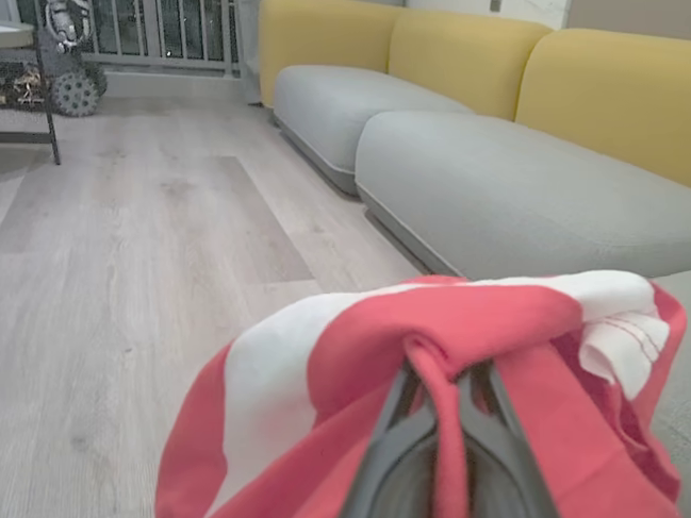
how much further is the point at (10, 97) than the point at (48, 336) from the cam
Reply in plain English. Around 1.81 meters deeper.
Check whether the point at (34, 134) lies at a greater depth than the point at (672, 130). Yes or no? Yes
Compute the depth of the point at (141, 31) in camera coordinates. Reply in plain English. Roughly 3.61 meters.
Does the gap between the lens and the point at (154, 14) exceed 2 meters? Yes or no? Yes
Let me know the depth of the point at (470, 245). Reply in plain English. Maybe 1.16 meters.
